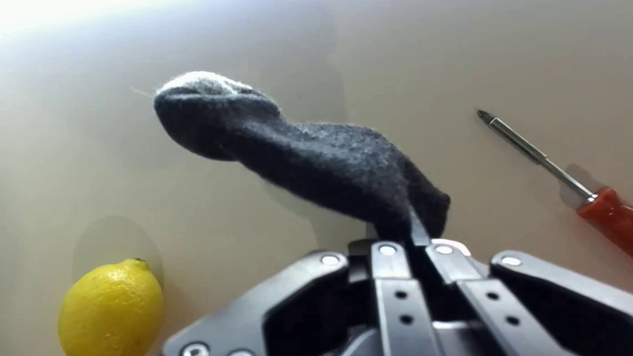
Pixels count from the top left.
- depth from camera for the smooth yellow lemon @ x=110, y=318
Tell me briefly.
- It's about 10.6in away.
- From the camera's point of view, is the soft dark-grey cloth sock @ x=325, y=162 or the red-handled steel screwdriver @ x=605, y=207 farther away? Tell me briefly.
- The red-handled steel screwdriver is the farther one.
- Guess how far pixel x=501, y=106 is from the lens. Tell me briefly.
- I'd say 13.4in.
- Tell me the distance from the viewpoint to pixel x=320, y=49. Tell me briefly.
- 13.9in, roughly.
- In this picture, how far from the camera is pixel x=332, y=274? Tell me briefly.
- It's about 4.4in away.
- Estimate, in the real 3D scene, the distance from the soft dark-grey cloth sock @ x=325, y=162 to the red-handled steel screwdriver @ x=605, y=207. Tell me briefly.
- 11.3in
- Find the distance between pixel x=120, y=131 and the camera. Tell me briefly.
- 13.5in.
